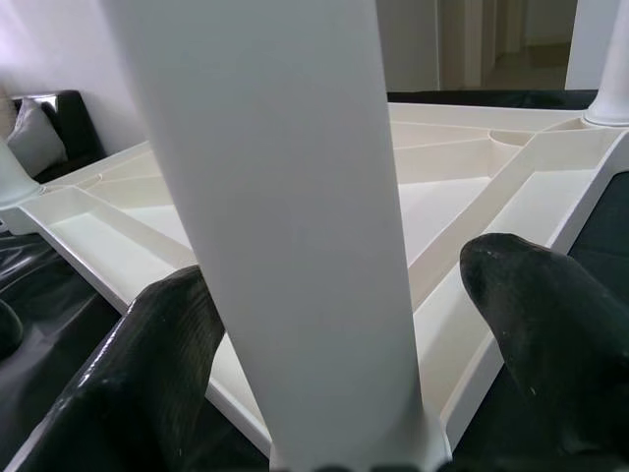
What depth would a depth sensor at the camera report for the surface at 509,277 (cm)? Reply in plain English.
It's about 7.9 centimetres away.
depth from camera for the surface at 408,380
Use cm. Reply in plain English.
8.7 centimetres.
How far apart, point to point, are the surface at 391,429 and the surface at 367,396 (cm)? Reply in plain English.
Straight line: 1.3 centimetres.
